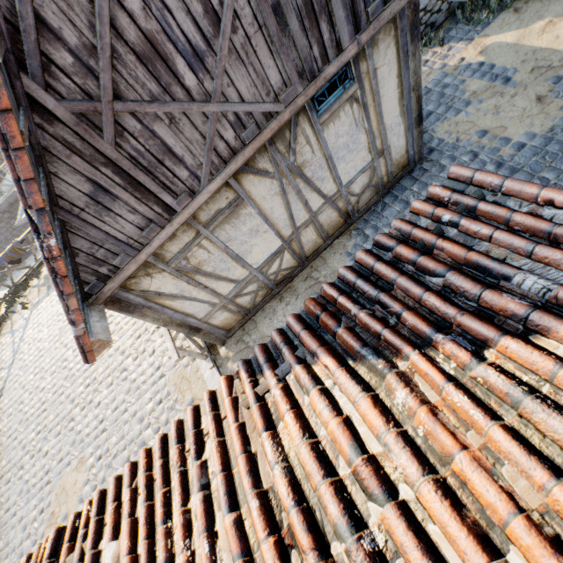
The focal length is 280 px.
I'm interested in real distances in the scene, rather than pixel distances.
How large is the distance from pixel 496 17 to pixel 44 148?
936cm

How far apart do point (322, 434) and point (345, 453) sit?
0.63ft

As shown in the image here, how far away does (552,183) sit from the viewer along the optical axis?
4.59m

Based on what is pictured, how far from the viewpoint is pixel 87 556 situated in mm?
2031

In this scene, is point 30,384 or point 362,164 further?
point 30,384

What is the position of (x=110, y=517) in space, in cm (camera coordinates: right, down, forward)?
(-129, 178, 212)

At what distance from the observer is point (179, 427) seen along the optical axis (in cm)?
228

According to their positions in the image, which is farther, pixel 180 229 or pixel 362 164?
pixel 362 164

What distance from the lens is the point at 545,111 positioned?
16.7ft

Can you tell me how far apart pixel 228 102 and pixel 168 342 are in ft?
13.7

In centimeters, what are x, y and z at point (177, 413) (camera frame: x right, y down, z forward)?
(-225, 285, 607)

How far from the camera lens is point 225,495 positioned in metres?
1.67

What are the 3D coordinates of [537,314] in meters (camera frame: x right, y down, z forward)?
(1.15, 0.15, 1.26)

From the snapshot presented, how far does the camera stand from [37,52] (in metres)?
2.03

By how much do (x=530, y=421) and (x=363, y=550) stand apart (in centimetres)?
85

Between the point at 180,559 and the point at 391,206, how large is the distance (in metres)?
5.88

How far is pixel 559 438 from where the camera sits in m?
1.02

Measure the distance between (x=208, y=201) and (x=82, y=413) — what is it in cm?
712

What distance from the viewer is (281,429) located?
1.79 meters

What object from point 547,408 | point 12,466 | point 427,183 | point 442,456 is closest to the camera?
point 547,408

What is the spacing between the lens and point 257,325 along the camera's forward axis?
6035 millimetres

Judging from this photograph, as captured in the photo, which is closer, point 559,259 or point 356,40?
point 559,259

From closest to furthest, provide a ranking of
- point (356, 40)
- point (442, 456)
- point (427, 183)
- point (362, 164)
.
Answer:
point (442, 456)
point (356, 40)
point (362, 164)
point (427, 183)
